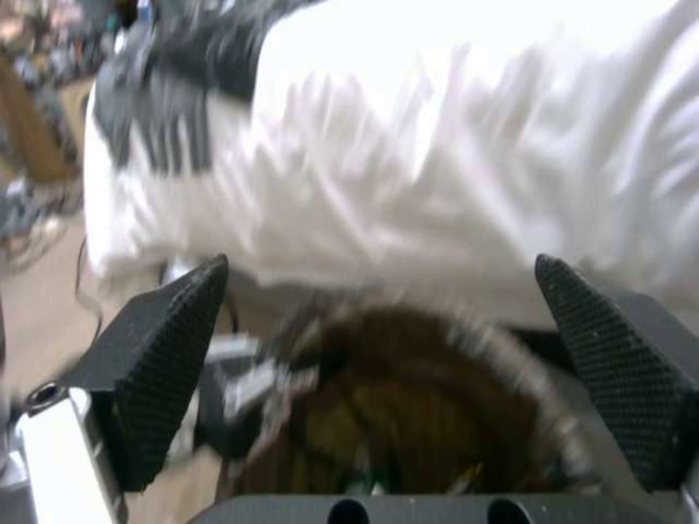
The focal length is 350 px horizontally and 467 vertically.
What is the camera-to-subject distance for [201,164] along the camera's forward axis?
21.23 inches

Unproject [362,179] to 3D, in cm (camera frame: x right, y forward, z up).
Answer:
(1.3, 39.8, 7.1)

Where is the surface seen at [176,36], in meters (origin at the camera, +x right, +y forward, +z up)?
(-0.261, 0.521, 0.254)

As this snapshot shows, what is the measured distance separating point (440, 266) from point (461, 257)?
30mm

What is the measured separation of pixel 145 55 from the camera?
55.3 centimetres

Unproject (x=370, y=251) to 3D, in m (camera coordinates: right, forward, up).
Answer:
(0.024, 0.430, 0.011)

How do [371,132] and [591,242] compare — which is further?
[371,132]

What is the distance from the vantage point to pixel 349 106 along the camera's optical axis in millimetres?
381

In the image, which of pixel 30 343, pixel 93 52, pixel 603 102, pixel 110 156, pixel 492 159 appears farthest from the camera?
pixel 93 52

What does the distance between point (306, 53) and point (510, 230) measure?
0.869 feet

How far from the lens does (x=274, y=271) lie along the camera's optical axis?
0.559 metres

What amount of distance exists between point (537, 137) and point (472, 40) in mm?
85

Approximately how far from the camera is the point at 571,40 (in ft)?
0.878

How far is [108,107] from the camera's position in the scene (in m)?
0.624

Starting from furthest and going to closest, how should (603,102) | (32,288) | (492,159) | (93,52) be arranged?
(93,52), (32,288), (492,159), (603,102)

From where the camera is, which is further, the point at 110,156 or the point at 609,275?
the point at 110,156

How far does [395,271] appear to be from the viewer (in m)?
0.428

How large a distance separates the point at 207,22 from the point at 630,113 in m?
0.514

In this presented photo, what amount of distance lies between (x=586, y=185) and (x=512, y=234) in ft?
0.214

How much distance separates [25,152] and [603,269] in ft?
8.768

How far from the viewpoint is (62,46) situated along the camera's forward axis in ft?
6.282

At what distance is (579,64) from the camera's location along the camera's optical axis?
0.267 meters

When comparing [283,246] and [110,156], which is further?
[110,156]
